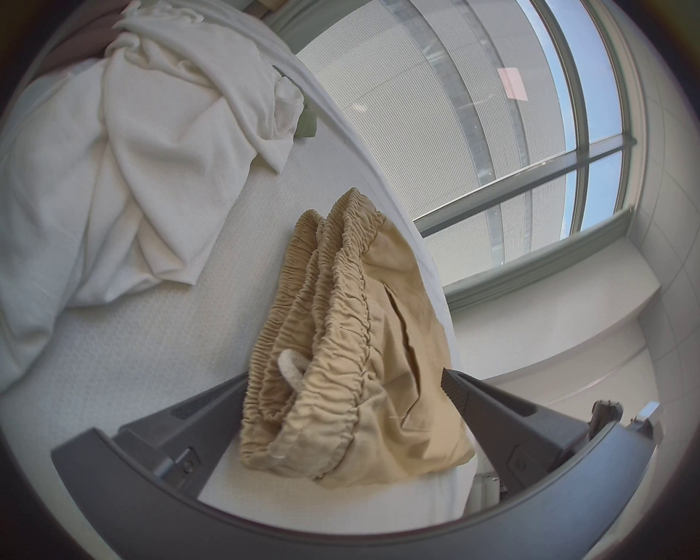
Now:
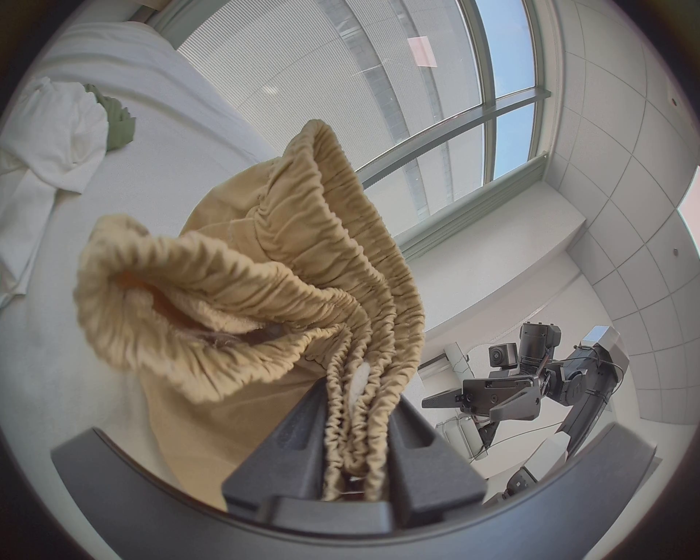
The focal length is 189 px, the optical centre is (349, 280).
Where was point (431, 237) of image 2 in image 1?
[511, 282]
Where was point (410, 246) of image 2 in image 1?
[488, 288]
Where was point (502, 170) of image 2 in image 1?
[589, 222]
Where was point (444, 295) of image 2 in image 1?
[512, 345]
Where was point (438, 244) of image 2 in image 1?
[516, 291]
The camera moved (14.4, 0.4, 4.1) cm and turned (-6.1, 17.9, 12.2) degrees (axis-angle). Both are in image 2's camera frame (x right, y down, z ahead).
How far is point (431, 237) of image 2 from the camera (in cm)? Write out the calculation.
In image 1: (511, 282)
Lens distortion: too large to triangulate
Depth by eye ≈ 183.0 cm
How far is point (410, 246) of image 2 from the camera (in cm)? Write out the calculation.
In image 1: (488, 288)
Lens distortion: too large to triangulate
Depth by eye ≈ 182.2 cm
